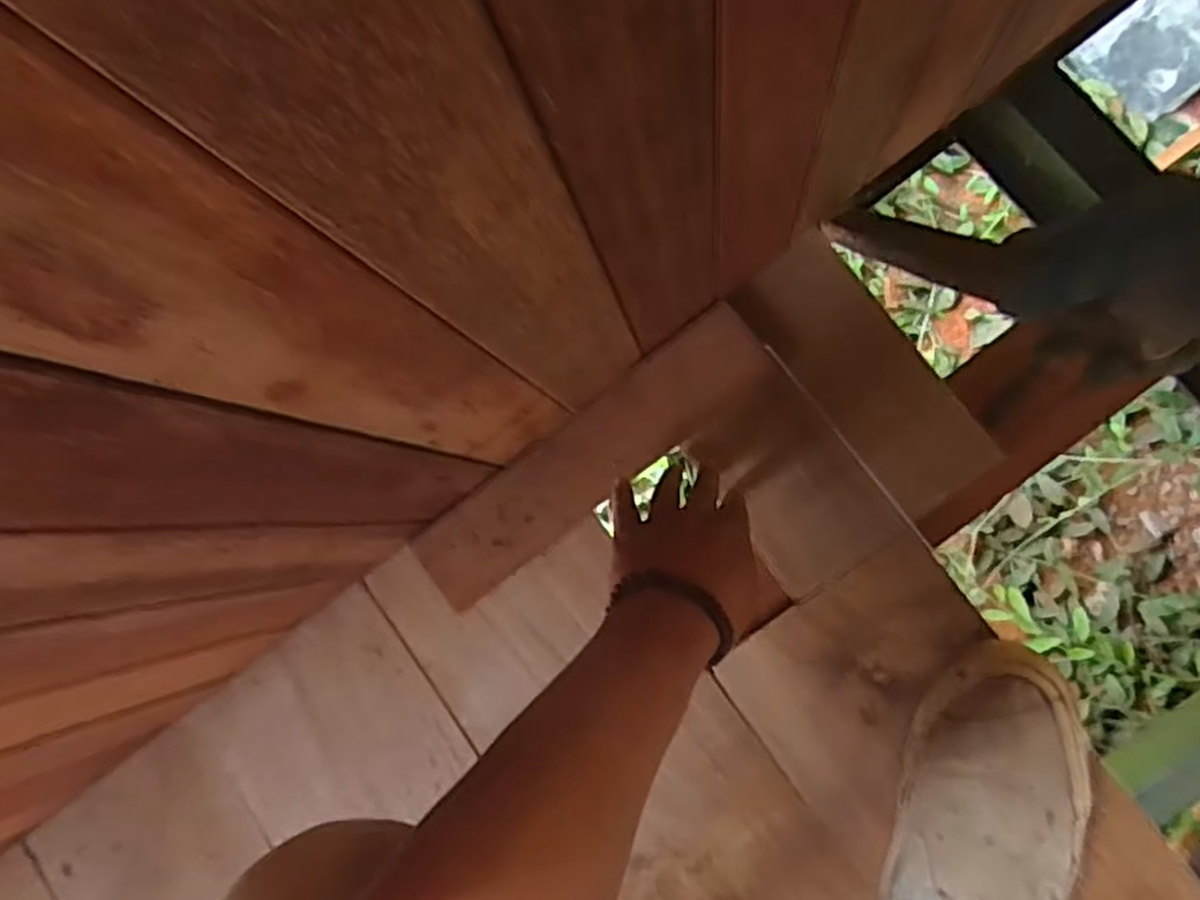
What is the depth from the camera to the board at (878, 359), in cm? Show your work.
Opposite edges: (774, 260), (963, 488)
True size parallel to the image plane: about 21.3 cm
Size in pixels = sqrt((963 - 774)^2 + (488 - 260)^2) = 296 px
Focal length: about 800 px
Distance = focal length * true size / size in pixels = 800 * 21.3 / 296 = 57.6 cm
